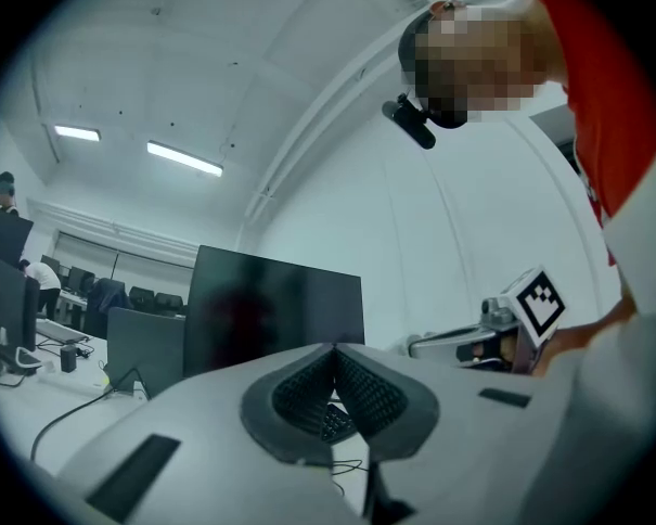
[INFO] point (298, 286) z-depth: 542 millimeters
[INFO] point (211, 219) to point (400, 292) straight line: 3871 millimeters
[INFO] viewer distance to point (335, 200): 1444 millimeters
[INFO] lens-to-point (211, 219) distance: 3087 millimeters
